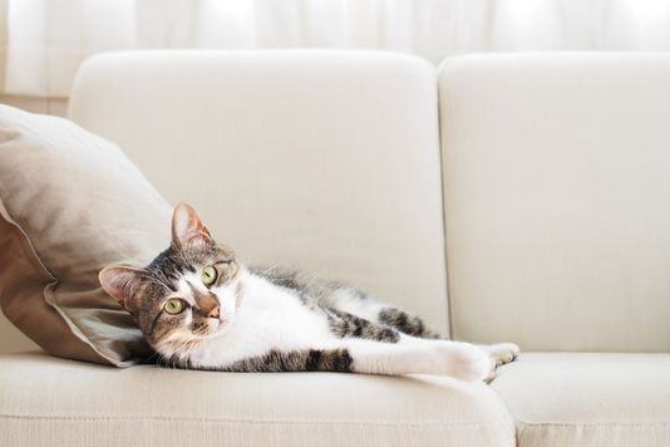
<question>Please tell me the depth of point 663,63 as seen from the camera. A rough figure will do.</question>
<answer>195 cm.</answer>
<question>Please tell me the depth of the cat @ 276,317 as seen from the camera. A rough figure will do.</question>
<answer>150 cm.</answer>
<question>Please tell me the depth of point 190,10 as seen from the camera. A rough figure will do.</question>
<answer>221 cm.</answer>
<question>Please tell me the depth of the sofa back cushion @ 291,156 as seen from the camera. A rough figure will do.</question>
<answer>192 cm.</answer>
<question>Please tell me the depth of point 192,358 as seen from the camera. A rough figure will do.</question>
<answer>143 cm.</answer>
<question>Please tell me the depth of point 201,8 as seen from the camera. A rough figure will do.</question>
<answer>220 cm.</answer>
